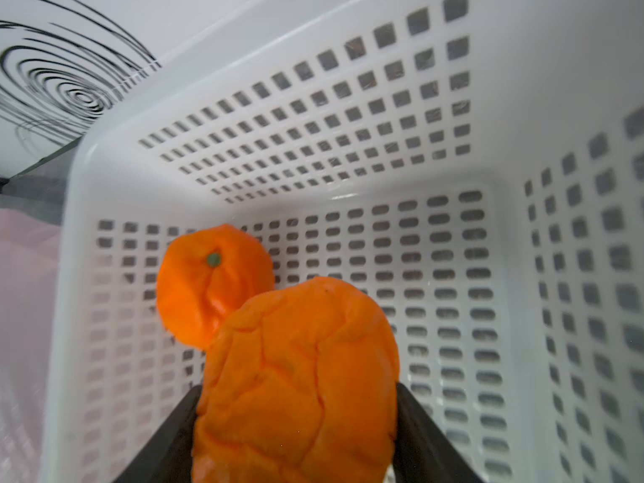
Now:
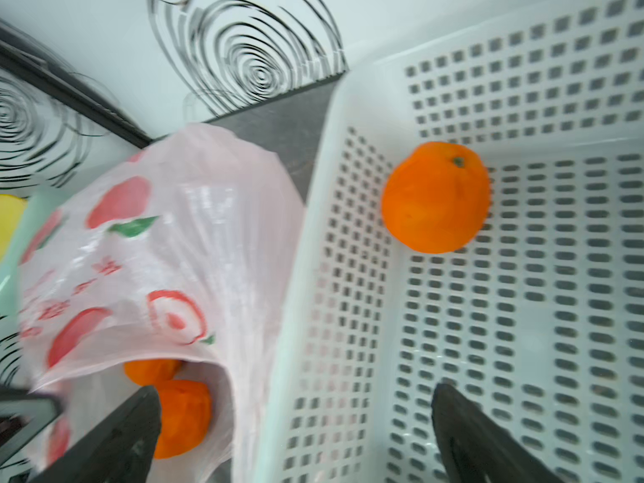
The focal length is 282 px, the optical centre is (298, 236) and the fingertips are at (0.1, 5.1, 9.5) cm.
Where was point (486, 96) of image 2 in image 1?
[246, 157]
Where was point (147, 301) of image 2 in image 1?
out of view
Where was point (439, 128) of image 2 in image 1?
[226, 186]
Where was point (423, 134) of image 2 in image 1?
[214, 191]
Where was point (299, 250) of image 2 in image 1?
[47, 414]
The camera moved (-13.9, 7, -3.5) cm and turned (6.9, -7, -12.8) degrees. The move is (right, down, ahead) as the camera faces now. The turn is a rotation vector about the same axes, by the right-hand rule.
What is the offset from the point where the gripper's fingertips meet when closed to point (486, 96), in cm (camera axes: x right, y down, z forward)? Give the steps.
Match in image 1: (246, 157)
Lens distortion: small
Without the rotation = (246, 157) rotated by (-6.9, 7, 12.8) degrees = (296, 188)
Shift in x = 296 - 486 = -190 px
Pixels from centre = 296 - 298 = -2 px
Depth = (focal length * move right - pixels from centre * move ahead) / shift = (282 * (-13.9) - (-2) * (-3.5)) / (-190) = (-3919.8 - 7) / (-190) = -3926.8 / (-190) = 20.7 cm
Right of the camera: about 13.9 cm
Down from the camera: about -9.6 cm
From the fingertips = (right, down, depth) - fingertips = (13.9, -9.6, 20.7) - (0.1, 5.1, 9.5) = (13.8, -14.7, 11.2) cm
Between the fingers? no
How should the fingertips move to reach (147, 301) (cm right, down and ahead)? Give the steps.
Match in image 1: out of view, so can't triangulate
Depth: about 22.7 cm
Right of the camera: about -12.1 cm
Down from the camera: about 4.8 cm
From the fingertips = (right, down, depth) - fingertips = (-12.1, 4.8, 22.7) - (0.1, 5.1, 9.5) = (-12.2, -0.3, 13.2) cm
Between the fingers? no
